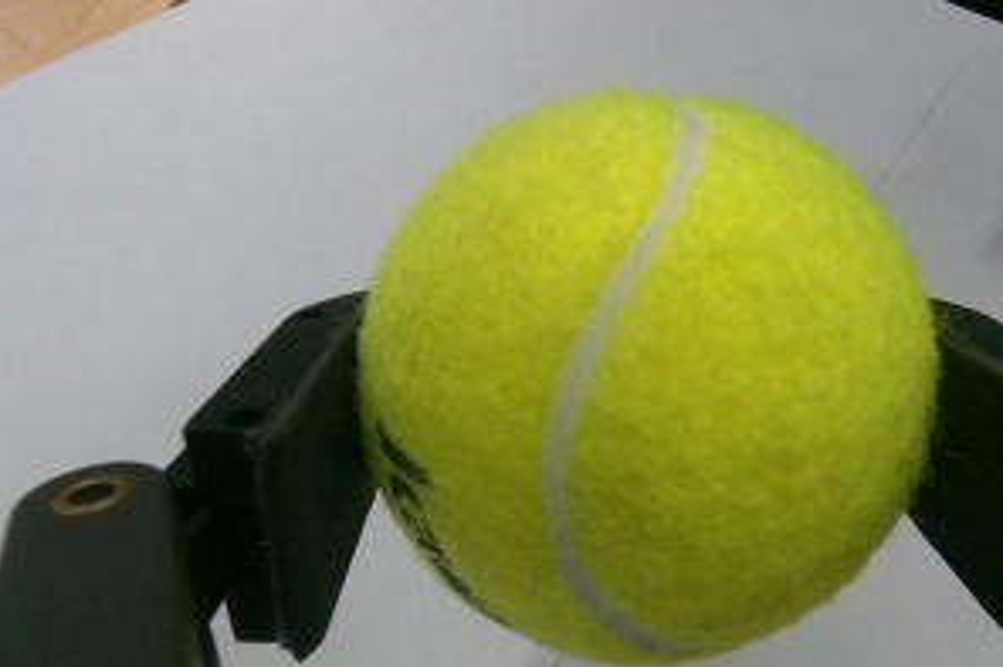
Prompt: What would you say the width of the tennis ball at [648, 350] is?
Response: Maybe 5.3cm.

